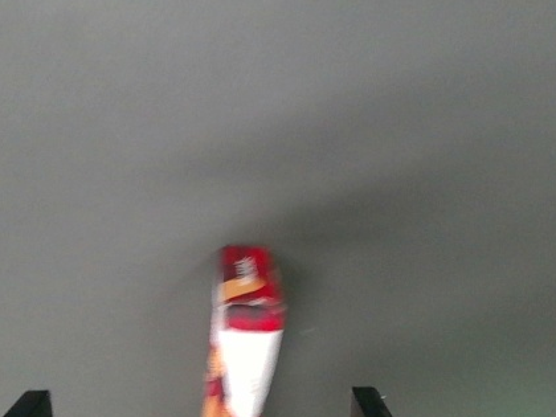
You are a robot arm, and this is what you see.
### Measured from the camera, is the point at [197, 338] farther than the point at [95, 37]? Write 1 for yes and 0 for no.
1

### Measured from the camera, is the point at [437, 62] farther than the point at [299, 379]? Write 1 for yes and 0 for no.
0

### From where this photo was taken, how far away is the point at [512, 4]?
405 millimeters

